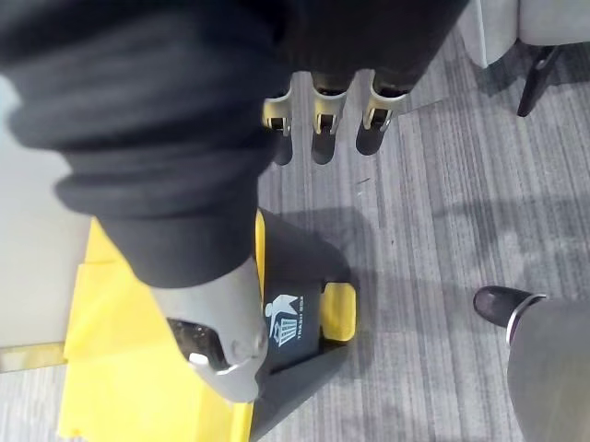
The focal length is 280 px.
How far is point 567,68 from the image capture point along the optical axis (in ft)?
1.693

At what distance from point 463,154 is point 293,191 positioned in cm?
39.7

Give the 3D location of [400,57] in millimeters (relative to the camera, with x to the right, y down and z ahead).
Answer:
(27, -42, 68)

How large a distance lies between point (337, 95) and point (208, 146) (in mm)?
105

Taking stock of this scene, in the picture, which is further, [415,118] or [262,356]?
[415,118]

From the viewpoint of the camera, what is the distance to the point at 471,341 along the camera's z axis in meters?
0.498

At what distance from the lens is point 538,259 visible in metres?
0.480

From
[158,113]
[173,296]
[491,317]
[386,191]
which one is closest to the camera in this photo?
[158,113]

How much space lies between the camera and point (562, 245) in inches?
18.45

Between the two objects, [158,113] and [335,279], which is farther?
[335,279]

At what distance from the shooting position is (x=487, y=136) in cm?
55.8

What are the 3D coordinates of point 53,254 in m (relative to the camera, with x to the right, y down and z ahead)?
(-0.374, 0.039, 0.442)

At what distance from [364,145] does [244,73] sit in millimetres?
143

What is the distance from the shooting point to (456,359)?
50.3 centimetres

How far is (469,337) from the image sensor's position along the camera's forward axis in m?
0.501

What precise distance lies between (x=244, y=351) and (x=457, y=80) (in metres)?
0.749

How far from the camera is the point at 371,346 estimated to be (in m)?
0.569

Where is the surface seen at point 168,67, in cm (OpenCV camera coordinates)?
(-1.8, -2.4, 4.1)

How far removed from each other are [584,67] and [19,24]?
801 millimetres

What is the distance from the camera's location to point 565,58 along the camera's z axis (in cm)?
52.0

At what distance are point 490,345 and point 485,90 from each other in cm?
50.4

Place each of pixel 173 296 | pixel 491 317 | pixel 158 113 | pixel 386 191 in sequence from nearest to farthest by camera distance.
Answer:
pixel 158 113, pixel 173 296, pixel 491 317, pixel 386 191
